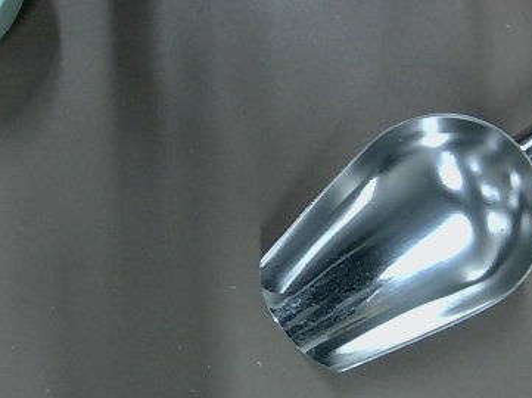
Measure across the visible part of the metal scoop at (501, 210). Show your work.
Real size ≈ 8.1 cm
Edge pixels: (456, 114), (530, 269)
Size in pixels = sqrt((530 - 456)^2 + (269 - 114)^2) = 172 px
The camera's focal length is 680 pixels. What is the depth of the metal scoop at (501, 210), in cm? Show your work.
Depth = focal length * real size / size in pixels = 680 * 8.1 / 172 = 32.0 cm
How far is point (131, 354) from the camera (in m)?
0.364
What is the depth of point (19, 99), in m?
0.374
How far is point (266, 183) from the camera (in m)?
0.365
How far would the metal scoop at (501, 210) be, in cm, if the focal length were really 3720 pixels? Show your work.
Depth = focal length * real size / size in pixels = 3720 * 8.1 / 172 = 175.2 cm
